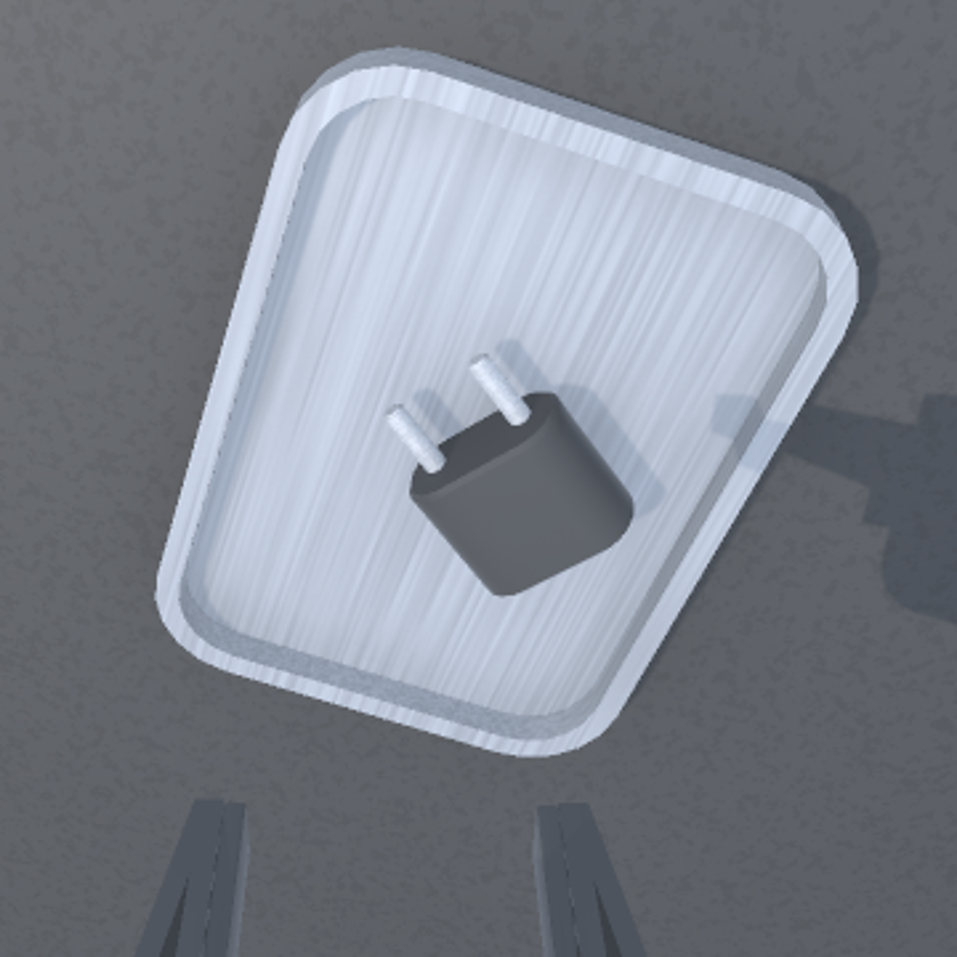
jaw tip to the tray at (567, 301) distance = 12.7 centimetres
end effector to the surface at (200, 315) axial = 13.1 centimetres
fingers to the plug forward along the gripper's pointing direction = 10.4 centimetres
